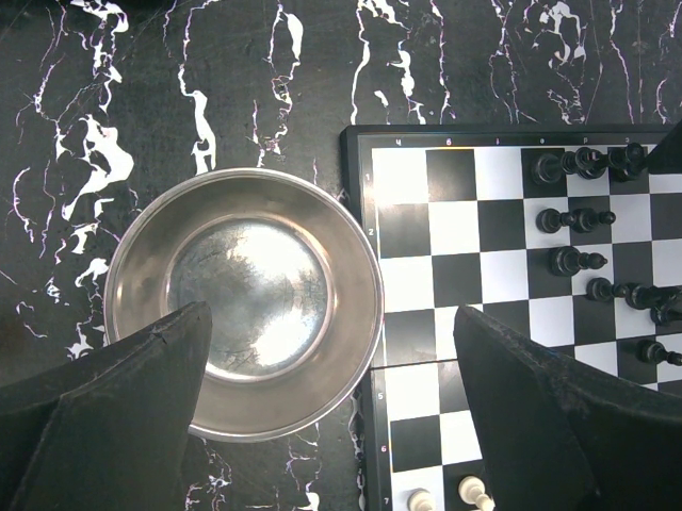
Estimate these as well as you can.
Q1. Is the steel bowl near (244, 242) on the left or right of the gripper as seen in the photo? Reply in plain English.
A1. In the photo, the steel bowl near (244, 242) is found to the left of the gripper.

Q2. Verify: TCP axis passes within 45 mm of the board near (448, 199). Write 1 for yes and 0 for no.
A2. 0

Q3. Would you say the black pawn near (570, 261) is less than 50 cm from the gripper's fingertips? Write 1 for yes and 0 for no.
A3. 1

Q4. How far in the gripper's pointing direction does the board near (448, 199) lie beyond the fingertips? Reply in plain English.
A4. For the fingertips to be even with the board near (448, 199), the arm must advance 12.4 cm.

